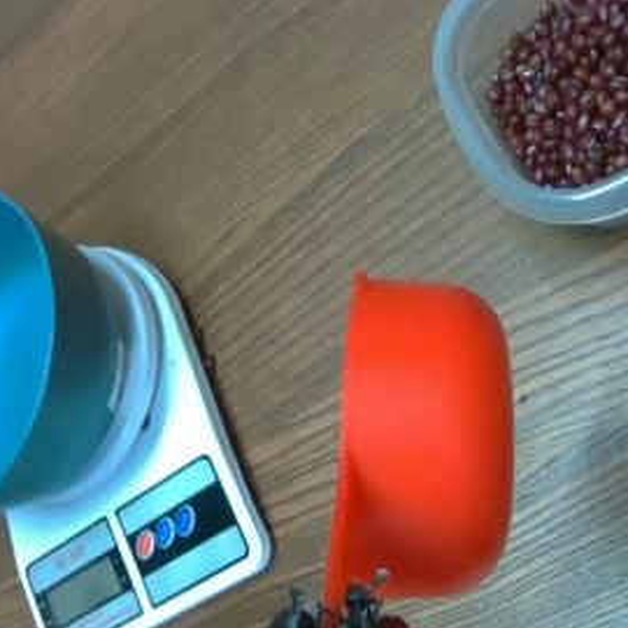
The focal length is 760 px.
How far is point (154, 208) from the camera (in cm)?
45.3
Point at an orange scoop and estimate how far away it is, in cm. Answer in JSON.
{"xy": [422, 517], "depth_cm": 12.1}
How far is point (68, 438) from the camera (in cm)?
34.8
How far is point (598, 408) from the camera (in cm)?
31.4
